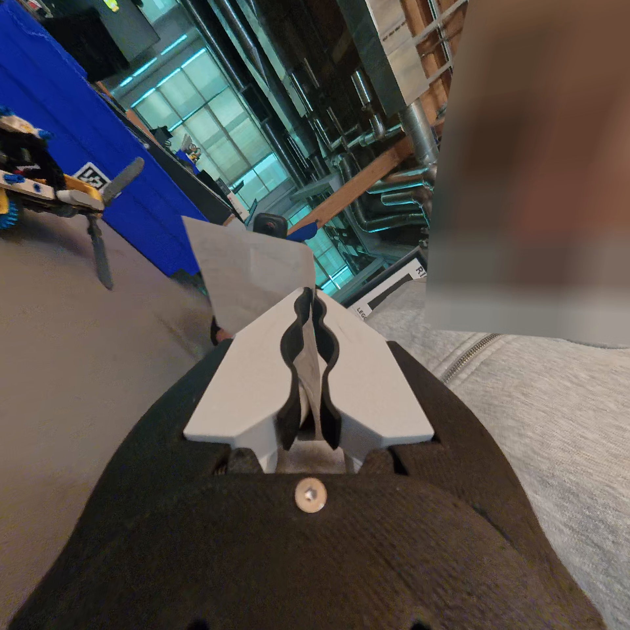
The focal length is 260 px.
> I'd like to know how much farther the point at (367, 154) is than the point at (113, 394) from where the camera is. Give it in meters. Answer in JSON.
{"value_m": 3.688}
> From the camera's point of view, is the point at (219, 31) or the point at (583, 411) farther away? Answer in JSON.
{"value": "point at (219, 31)"}
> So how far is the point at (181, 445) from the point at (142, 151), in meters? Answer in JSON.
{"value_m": 0.386}
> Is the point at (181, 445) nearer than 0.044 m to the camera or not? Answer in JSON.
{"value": false}
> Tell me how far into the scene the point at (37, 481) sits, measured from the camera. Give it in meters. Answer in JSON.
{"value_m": 0.106}
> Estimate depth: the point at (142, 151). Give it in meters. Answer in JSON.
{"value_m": 0.319}
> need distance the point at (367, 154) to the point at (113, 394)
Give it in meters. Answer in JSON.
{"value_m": 4.484}
